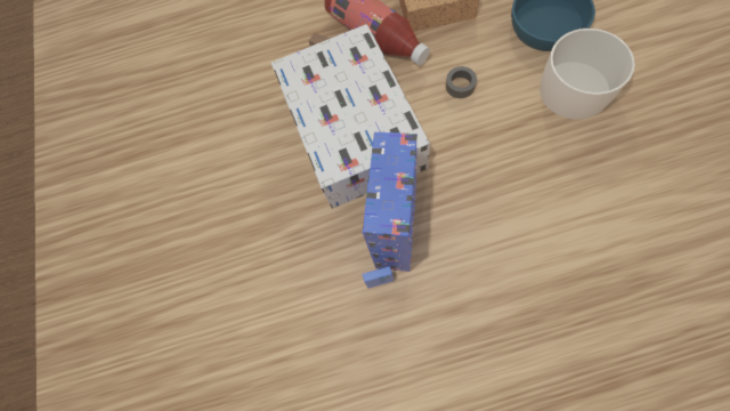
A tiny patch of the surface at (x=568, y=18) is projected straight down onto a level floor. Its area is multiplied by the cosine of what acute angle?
Approximately 0°.
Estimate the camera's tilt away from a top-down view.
Approximately 21°.
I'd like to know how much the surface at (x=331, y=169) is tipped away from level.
Approximately 0°.
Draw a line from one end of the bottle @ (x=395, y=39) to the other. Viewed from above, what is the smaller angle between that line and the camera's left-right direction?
Approximately 44°.
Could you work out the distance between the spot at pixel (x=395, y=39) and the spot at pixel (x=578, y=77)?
Approximately 0.293 m.
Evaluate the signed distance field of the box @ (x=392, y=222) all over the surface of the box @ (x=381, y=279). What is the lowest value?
Approximately 0.005 m.
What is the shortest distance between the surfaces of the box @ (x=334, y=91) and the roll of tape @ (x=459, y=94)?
Approximately 0.085 m.
